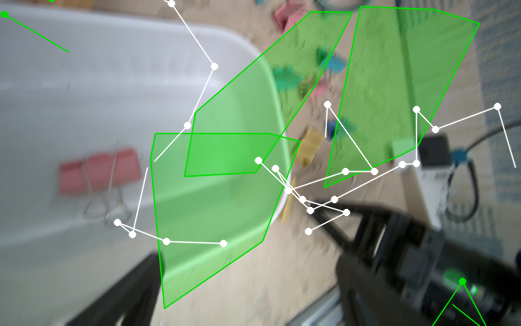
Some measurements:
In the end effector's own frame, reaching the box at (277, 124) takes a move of 2.5 centimeters right, 3.6 centimeters up and 10.9 centimeters forward.
